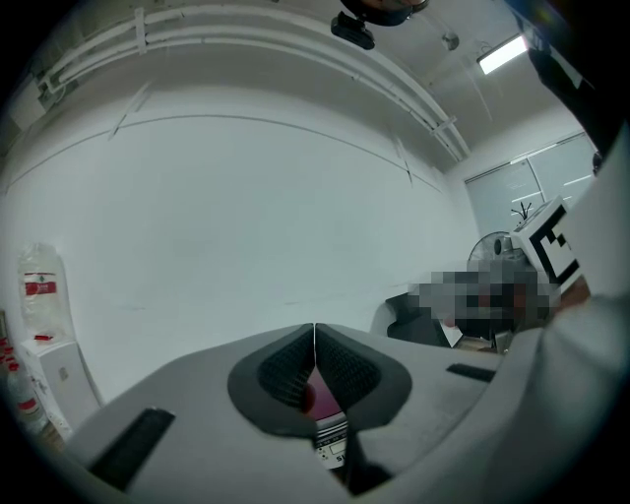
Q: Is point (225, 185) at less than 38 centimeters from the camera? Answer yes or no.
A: No.
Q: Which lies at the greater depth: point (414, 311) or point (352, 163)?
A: point (352, 163)
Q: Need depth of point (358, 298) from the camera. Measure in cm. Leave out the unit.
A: 81.3
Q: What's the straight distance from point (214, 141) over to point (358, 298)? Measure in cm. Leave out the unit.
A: 122.6
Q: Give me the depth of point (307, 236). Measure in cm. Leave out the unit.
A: 75.9
